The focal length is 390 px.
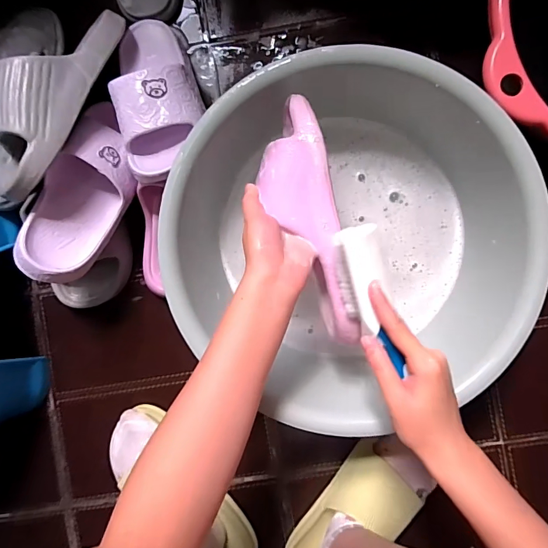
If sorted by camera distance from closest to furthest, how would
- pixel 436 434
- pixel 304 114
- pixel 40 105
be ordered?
pixel 436 434 < pixel 304 114 < pixel 40 105

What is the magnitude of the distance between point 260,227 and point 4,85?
0.320m

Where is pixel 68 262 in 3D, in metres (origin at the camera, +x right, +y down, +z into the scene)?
(-0.233, -0.018, 0.455)

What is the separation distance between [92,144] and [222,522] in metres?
0.522

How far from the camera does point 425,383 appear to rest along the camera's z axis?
32.0cm

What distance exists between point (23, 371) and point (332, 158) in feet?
1.632

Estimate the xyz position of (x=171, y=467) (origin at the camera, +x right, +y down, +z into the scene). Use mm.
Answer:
(-75, 139, 311)

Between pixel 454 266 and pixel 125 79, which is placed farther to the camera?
pixel 454 266

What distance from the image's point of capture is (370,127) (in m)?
0.485

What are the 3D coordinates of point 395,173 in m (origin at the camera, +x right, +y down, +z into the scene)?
(0.161, -0.135, 0.496)

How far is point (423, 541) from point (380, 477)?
9.4 cm

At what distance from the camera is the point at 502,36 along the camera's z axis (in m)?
0.363

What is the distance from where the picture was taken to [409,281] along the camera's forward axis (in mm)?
511

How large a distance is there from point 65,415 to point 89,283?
198mm

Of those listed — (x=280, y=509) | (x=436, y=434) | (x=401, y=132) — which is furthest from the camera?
(x=280, y=509)

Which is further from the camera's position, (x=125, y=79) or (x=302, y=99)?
(x=125, y=79)

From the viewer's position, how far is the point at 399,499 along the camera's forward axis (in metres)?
0.523

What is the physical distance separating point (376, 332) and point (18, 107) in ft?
1.394

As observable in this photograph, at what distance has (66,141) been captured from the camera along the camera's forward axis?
0.436 meters

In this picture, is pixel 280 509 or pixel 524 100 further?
pixel 280 509

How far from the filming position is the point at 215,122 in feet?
1.294

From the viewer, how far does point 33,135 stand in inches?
15.87

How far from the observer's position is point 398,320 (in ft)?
1.084
